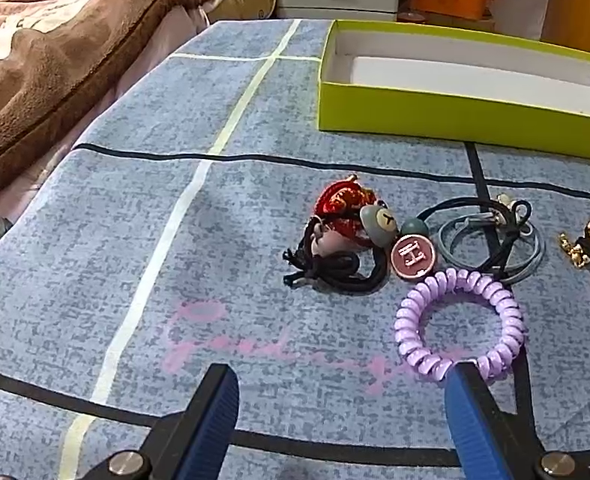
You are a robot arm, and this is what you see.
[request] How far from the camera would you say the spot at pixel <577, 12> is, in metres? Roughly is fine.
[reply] About 1.16 m from the camera.
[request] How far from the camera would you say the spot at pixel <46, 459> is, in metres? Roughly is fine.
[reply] About 0.13 m from the camera.
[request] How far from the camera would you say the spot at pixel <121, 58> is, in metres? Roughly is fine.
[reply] About 0.64 m from the camera.
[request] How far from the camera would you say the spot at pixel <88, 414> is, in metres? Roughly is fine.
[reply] About 0.15 m from the camera.
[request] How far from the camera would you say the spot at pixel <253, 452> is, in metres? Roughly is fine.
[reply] About 0.14 m from the camera.
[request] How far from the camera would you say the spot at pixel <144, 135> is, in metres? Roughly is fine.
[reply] About 0.29 m from the camera.
